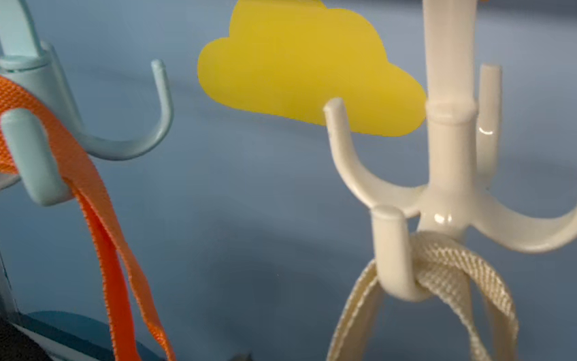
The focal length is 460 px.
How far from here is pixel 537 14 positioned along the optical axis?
31.0 cm

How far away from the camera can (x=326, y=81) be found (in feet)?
1.480

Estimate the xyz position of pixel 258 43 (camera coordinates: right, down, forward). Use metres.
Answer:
(-0.027, -0.130, 0.481)

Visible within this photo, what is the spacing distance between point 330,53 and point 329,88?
33 millimetres

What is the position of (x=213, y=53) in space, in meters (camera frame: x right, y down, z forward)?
(-0.073, -0.128, 0.519)

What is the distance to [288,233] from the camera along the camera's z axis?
1.831ft

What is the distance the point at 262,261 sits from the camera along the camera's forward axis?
0.602 meters

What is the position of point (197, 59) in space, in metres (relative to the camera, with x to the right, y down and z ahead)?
(-0.091, -0.124, 0.536)

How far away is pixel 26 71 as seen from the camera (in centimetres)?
20.1

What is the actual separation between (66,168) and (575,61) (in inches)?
12.75

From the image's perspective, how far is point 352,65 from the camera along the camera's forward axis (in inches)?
16.87

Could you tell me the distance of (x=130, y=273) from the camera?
0.214 m

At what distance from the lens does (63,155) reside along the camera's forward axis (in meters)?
0.193

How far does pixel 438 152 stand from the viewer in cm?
11.8
